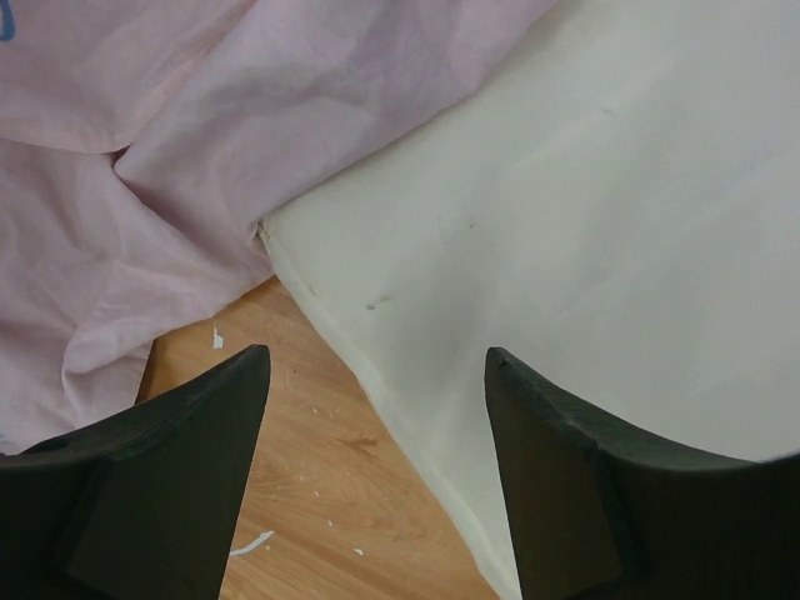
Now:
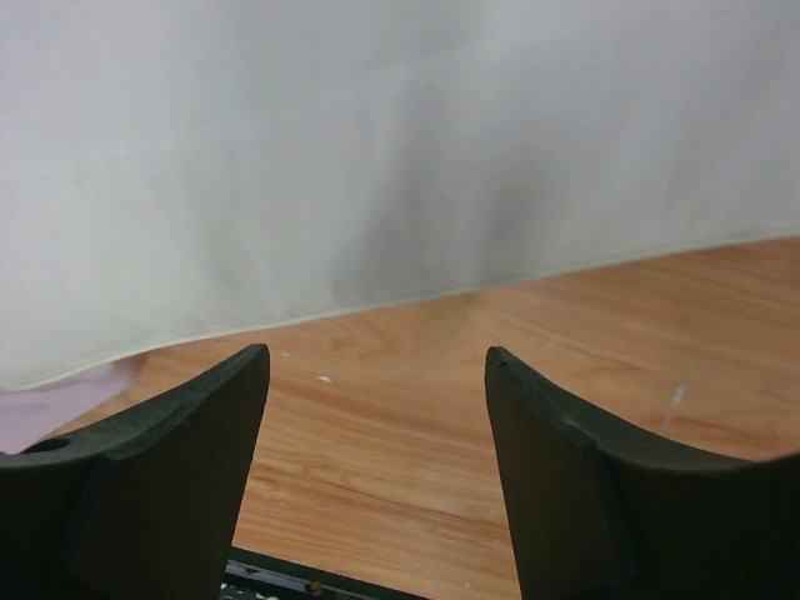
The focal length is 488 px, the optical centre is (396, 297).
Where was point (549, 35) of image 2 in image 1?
[597, 369]
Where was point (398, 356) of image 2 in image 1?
[425, 543]
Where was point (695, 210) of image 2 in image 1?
hidden
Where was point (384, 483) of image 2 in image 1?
out of view
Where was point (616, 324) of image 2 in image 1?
hidden
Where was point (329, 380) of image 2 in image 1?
[362, 554]
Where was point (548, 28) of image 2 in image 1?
[596, 364]
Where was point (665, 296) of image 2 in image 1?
hidden
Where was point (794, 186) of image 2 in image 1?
hidden
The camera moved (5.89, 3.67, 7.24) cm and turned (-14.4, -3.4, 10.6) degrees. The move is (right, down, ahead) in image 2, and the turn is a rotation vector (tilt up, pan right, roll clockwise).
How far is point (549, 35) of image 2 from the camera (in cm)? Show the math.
In image 1: (597, 369)
Lens distortion: small
Without the rotation = (597, 369) rotated by (14.4, 3.4, -10.6) degrees = (631, 204)
Parallax in y = 204 - 35 = 169 px
Pixels from centre = 204 - 297 = -93 px
Depth = (focal length * move down - pixels from centre * move ahead) / parallax = (488 * 3.67 - (-93) * 7.24) / 169 = (1790.96 - (-673.32)) / 169 = 2464.28 / 169 = 14.6 cm
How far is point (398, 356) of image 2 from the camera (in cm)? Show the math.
In image 1: (425, 543)
Lens distortion: small
Without the rotation = (425, 543) rotated by (14.4, 3.4, -10.6) degrees = (481, 395)
Parallax in x = 481 - 398 = 83 px
Pixels from centre = 481 - 396 = 85 px
Depth = (focal length * move right - pixels from centre * move ahead) / parallax = (488 * 5.89 - 85 * 7.24) / 83 = (2874.32 - 615.4) / 83 = 2258.92 / 83 = 27.2 cm
